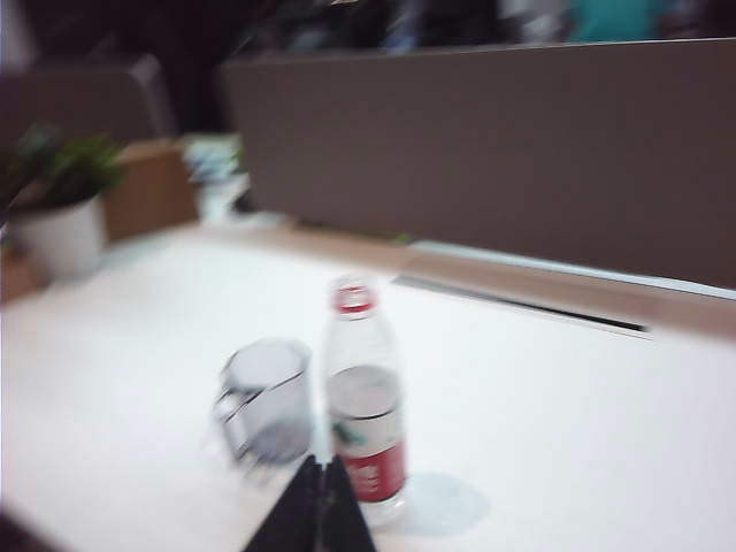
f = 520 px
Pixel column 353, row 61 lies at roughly 851 millimeters from the camera.
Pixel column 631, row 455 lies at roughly 501 millimeters from the camera.
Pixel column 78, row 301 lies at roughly 881 millimeters from the camera.
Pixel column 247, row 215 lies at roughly 1214 millimeters from the camera.
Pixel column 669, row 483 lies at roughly 470 millimeters from the camera.
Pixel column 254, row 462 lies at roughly 519 millimeters from the camera.
